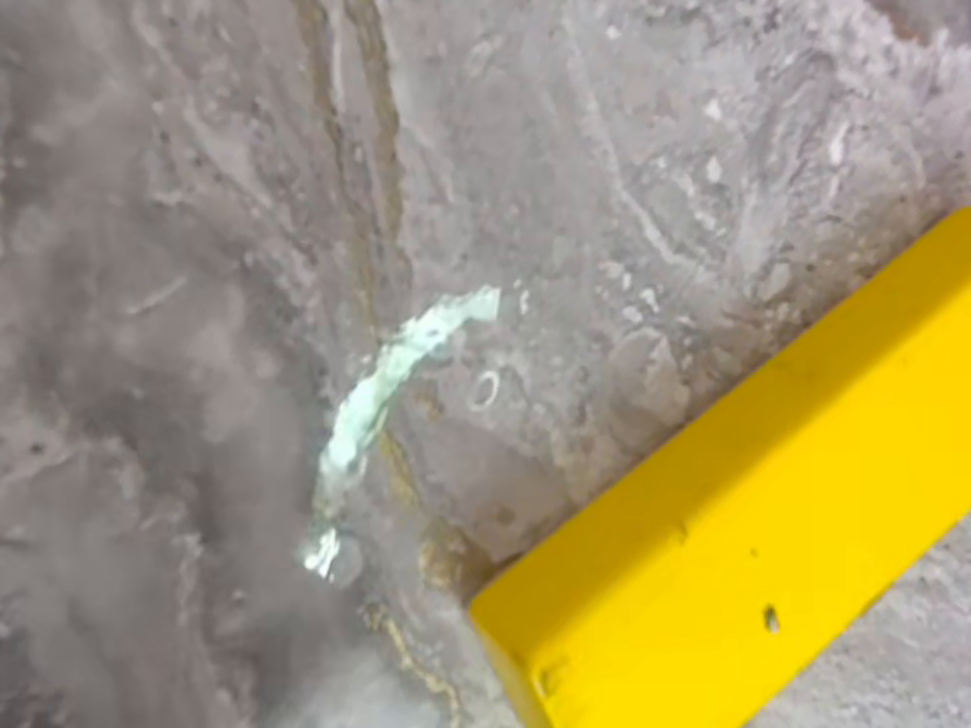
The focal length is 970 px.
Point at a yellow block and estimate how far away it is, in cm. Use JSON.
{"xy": [687, 591], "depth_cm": 11.1}
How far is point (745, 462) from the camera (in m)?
0.113
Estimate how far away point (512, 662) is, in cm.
10.5
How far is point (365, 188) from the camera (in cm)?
10.0
